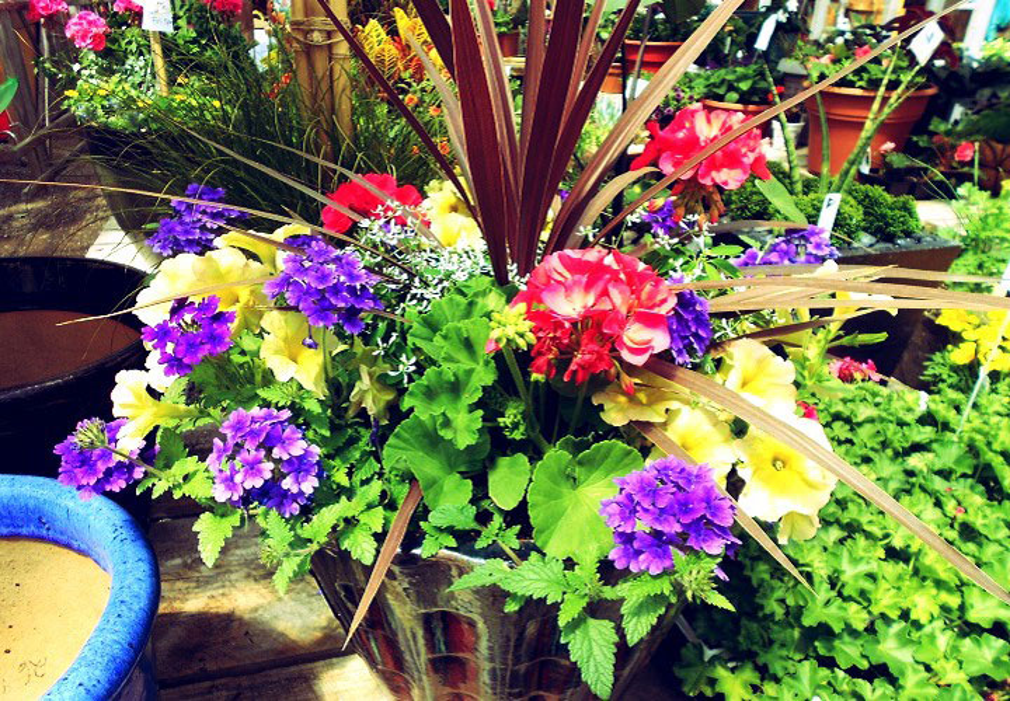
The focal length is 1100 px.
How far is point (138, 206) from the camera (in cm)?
147.9
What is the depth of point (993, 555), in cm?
111.9
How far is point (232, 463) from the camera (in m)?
0.873
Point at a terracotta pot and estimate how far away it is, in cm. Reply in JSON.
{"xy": [854, 119], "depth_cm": 210.6}
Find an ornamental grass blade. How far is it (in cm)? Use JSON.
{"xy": [739, 516], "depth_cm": 86.3}
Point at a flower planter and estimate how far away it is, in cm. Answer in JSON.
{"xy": [905, 318], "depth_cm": 159.9}
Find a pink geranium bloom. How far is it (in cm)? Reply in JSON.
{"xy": [700, 136], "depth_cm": 101.7}
